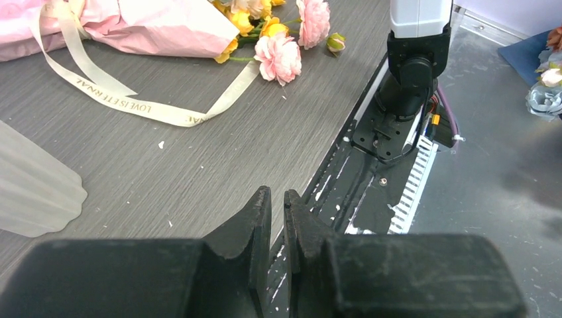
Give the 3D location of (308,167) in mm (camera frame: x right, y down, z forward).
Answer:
(37, 8, 381)

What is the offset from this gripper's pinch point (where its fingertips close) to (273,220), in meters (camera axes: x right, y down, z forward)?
(-0.006, 0.055, 0.197)

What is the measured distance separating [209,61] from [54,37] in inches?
8.37

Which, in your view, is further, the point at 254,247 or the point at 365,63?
the point at 365,63

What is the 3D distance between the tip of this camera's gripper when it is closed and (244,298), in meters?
0.09

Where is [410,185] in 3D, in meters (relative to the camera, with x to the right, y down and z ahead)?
(0.175, 0.033, 0.384)

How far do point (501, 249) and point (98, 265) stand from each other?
453 millimetres

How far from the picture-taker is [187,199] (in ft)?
1.13

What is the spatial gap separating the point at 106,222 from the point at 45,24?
0.28 metres

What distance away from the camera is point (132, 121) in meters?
0.38

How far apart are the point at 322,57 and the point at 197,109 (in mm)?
219

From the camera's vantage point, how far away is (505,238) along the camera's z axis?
0.36m

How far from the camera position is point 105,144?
364mm

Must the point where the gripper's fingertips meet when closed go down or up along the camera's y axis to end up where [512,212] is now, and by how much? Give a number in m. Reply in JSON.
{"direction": "down", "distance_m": 0.051}

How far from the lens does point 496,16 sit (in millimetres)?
536

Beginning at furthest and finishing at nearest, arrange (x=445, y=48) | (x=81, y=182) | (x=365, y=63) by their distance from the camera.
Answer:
(x=365, y=63) → (x=81, y=182) → (x=445, y=48)

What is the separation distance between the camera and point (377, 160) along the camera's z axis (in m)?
0.39

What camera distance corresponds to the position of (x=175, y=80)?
417 millimetres

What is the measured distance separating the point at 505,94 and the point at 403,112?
0.22 meters

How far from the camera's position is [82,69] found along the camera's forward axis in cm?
40.3

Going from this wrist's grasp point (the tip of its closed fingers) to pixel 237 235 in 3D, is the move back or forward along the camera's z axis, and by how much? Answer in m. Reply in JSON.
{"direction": "back", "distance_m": 0.064}

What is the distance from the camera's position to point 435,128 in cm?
42.8

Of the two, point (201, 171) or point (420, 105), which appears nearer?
point (201, 171)

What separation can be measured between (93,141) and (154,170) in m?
0.09

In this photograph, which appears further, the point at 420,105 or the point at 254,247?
the point at 420,105

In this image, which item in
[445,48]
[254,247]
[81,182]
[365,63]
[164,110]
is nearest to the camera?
[254,247]

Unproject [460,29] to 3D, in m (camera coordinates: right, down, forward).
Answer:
(0.337, -0.246, 0.530)
